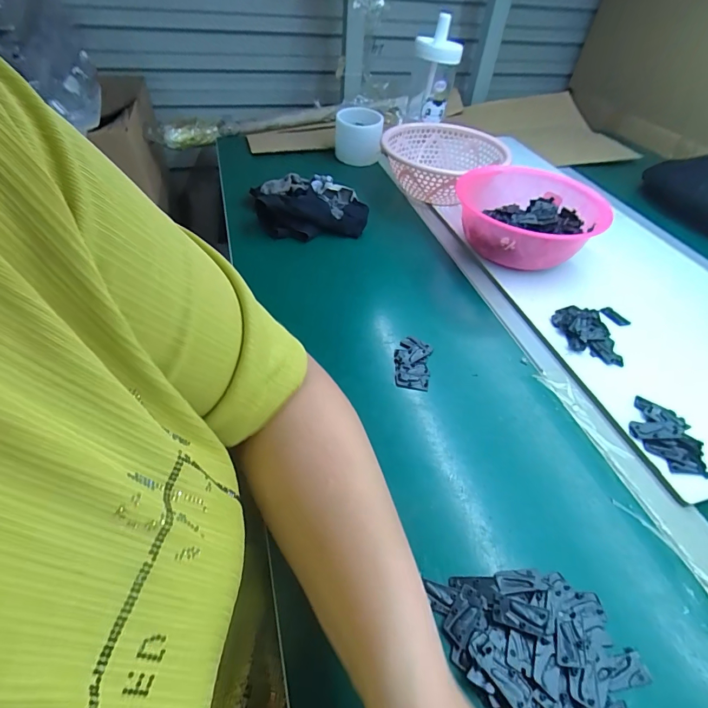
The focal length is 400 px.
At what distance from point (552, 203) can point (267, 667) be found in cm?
62.0

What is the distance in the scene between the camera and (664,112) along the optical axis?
0.951m

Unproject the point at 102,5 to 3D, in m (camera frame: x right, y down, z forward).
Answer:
(-0.516, -0.716, 0.820)

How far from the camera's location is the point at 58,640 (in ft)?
0.458

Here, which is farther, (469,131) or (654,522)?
(469,131)

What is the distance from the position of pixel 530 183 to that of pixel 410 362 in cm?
34.6

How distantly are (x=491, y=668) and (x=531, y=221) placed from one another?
506 mm

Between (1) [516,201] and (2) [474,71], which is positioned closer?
(1) [516,201]

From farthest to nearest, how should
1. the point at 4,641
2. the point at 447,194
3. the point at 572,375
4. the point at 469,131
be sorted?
the point at 469,131
the point at 447,194
the point at 572,375
the point at 4,641

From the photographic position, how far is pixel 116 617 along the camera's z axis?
156 millimetres

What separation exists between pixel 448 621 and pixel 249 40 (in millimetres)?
1129

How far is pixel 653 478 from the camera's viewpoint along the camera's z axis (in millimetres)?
344

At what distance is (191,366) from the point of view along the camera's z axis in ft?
0.689

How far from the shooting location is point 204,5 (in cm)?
84.3

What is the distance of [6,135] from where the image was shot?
13.9 centimetres

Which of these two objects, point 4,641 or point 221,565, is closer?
point 4,641

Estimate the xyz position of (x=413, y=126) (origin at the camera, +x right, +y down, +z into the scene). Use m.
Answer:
(0.101, -0.384, 0.674)

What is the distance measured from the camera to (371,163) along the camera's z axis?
2.516 ft

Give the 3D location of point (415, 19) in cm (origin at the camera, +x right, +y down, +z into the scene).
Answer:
(14.6, -79.5, 95.1)

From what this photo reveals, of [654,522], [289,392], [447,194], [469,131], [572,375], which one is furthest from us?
[469,131]

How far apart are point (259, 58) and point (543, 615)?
1138 millimetres

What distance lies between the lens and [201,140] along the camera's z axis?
0.805 metres

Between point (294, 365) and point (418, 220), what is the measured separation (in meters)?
0.431
